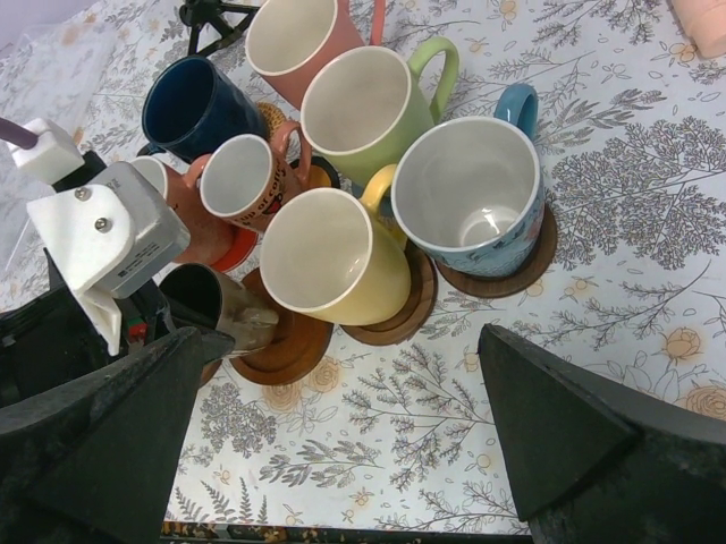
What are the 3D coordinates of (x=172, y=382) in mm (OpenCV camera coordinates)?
(-49, 28, 123)

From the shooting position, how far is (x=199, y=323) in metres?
0.310

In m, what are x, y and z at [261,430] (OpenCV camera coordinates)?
(-0.086, 0.134, 0.410)

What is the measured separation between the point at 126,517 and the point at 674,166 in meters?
0.369

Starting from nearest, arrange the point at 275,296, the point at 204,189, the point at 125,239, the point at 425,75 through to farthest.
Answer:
1. the point at 125,239
2. the point at 275,296
3. the point at 204,189
4. the point at 425,75

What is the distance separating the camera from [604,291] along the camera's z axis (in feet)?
1.087

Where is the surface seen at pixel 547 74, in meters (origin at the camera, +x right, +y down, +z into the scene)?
(0.144, -0.155, 0.389)

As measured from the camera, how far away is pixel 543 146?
1.229 ft

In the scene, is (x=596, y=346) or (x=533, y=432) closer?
(x=533, y=432)

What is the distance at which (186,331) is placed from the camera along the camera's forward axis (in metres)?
0.137

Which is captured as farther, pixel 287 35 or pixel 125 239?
pixel 287 35

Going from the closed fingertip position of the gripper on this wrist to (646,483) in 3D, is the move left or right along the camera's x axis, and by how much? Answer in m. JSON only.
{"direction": "right", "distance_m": 0.047}

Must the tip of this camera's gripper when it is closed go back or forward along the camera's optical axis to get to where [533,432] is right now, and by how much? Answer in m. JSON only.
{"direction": "back", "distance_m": 0.039}

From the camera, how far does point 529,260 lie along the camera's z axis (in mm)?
350

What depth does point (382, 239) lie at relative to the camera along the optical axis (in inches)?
11.94

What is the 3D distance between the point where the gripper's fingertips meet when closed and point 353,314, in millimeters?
165

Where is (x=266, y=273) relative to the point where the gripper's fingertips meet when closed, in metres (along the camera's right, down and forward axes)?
(-0.056, -0.019, 0.168)

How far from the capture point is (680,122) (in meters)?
0.340

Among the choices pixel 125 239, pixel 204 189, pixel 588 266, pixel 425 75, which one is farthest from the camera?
pixel 425 75

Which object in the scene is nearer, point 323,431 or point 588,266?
point 588,266

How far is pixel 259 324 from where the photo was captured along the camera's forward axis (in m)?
0.371

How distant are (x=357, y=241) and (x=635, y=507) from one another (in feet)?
1.015

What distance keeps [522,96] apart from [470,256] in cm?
10.2

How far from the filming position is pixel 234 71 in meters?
0.545

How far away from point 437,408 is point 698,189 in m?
0.225

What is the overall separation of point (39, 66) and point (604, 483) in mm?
931

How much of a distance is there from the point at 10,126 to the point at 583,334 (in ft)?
1.076
